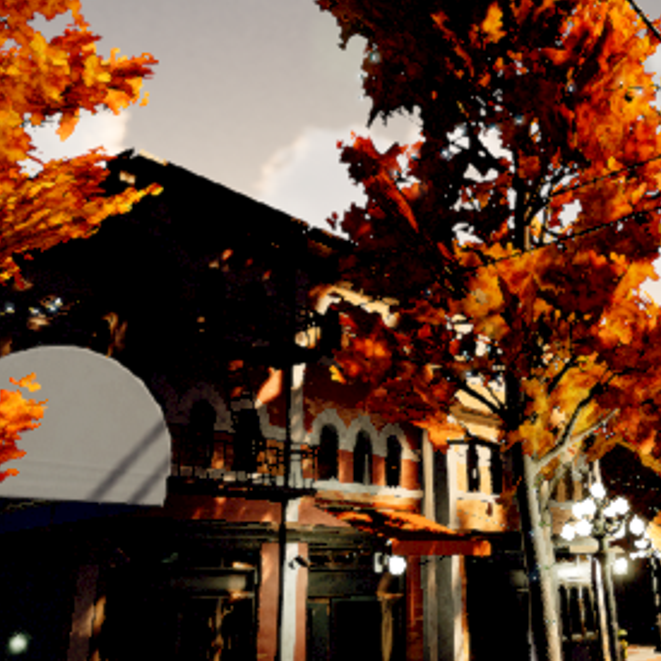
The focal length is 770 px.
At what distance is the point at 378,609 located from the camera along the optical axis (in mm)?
16226

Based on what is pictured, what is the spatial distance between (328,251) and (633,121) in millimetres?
7071

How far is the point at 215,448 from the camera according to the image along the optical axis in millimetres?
14117

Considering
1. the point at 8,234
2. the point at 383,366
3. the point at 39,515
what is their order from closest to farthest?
1. the point at 8,234
2. the point at 39,515
3. the point at 383,366

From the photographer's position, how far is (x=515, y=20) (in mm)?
14385

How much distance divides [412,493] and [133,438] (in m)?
10.9

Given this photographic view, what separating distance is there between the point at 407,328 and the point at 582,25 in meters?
9.19

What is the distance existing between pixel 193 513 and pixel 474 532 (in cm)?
705

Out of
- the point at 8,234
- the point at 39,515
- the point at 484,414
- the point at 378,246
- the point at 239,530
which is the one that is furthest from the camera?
the point at 484,414

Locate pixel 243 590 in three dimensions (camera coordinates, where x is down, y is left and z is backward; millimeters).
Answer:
(4435, 1340, -14179)

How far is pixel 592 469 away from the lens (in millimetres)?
22263

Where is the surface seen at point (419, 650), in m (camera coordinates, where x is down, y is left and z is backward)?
(6.62, -2.00, -16.54)

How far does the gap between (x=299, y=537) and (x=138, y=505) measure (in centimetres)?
737

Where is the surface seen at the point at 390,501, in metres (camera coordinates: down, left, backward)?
(3.62, -1.43, -16.89)

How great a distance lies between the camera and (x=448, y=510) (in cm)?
1729

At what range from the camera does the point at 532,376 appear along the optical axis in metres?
11.4

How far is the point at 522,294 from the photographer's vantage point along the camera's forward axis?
9791mm

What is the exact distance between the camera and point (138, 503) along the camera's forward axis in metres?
7.28

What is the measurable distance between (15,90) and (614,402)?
29.4 feet

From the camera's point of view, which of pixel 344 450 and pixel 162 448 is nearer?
pixel 162 448

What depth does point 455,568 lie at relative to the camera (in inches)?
668

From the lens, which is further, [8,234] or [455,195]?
[455,195]

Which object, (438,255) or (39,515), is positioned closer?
(39,515)
